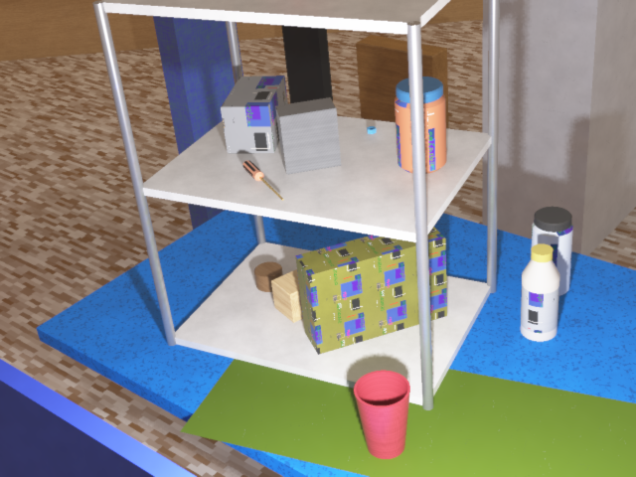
* **the box seen at <308, 135> depth from viewpoint:** 127 cm
* **larger camera distance the surface at <340, 233> or the jar seen at <431, 124>:** The surface at <340, 233>
* **viewer distance to the bottle seen at <540, 295>:** 133 cm
* **the screwdriver seen at <257, 174> z-depth:** 127 cm
* **the surface at <564, 448> vs the surface at <445, 295> closest:** The surface at <564, 448>
* **closer: the surface at <192, 261> or the surface at <181, 415>:** The surface at <181, 415>
* **farther from camera (the surface at <558, 117> vs the surface at <435, 190>):** The surface at <558, 117>
